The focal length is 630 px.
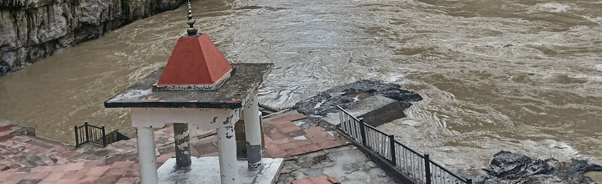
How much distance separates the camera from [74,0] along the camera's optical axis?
2965 centimetres

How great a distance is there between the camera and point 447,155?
15.1 metres

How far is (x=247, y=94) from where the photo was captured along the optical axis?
8.47 metres

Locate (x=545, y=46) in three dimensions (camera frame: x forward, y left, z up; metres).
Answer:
(26.36, -9.92, 1.82)

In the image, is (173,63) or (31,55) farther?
(31,55)

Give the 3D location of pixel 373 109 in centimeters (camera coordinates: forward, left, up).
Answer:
(1613, -182, -44)

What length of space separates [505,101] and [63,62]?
19154 millimetres

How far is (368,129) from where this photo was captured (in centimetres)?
1146

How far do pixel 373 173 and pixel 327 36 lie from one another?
20.7 m

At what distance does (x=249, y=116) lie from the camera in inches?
394

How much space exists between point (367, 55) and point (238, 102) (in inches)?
747

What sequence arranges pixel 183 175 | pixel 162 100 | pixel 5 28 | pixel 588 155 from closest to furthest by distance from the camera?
pixel 162 100 → pixel 183 175 → pixel 588 155 → pixel 5 28

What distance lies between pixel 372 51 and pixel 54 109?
1319 cm

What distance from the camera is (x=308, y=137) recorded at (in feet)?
40.5

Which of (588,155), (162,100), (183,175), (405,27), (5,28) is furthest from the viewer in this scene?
(405,27)

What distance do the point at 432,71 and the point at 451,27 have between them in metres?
7.94

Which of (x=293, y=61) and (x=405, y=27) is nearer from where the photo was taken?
(x=293, y=61)

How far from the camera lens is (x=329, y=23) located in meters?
34.0

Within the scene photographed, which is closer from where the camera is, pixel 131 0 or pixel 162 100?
pixel 162 100

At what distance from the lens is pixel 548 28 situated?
97.2 ft

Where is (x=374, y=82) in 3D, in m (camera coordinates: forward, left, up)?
(21.61, -2.49, 0.30)

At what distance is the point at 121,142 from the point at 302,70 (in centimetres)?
1170

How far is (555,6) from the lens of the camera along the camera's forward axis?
34.2 metres
